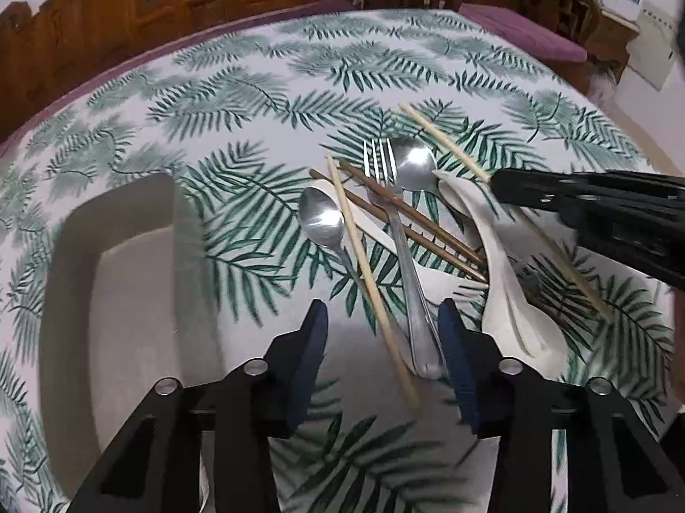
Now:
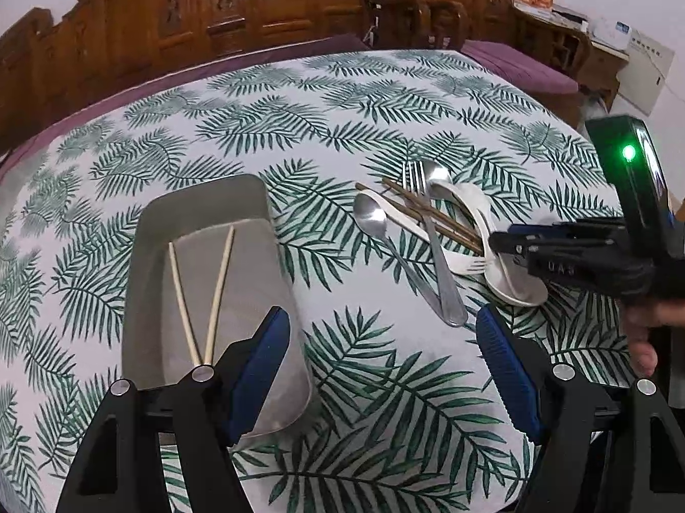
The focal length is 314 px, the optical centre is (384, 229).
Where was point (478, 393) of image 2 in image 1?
[449, 470]
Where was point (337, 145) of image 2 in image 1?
[295, 121]
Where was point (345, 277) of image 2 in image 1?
[280, 305]
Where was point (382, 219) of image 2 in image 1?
[336, 222]
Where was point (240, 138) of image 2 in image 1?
[188, 119]
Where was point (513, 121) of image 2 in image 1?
[517, 88]
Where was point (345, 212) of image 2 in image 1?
[291, 212]
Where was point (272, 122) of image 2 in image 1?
[226, 98]
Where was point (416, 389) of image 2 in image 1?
[367, 465]
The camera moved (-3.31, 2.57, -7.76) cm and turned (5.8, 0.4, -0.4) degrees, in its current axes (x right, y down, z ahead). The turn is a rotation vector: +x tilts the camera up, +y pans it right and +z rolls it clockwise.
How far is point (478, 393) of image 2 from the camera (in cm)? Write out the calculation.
Match in image 1: (449, 470)
Lens distortion: too large to triangulate
Depth ≈ 19.2 cm
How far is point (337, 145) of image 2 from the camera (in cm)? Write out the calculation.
Match in image 1: (295, 121)
Lens distortion: too large to triangulate
Depth ≈ 37.9 cm
